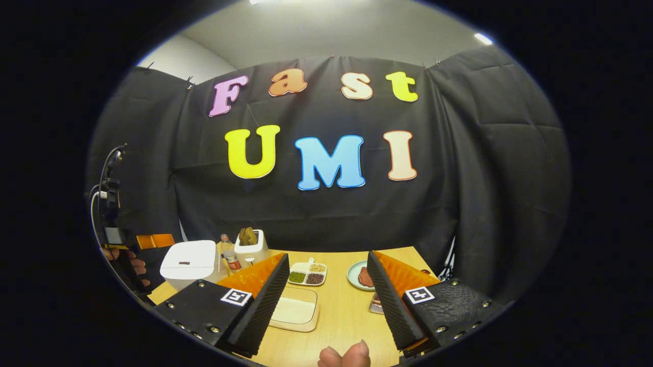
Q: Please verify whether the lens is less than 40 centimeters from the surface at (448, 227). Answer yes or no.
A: no
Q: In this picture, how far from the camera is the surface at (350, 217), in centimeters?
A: 83.7 centimeters
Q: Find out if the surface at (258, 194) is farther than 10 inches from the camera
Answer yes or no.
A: yes
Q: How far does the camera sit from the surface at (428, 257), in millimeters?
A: 783 millimeters
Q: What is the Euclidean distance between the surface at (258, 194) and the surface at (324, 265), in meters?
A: 0.526 meters
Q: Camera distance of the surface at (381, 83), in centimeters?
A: 76.0 centimeters
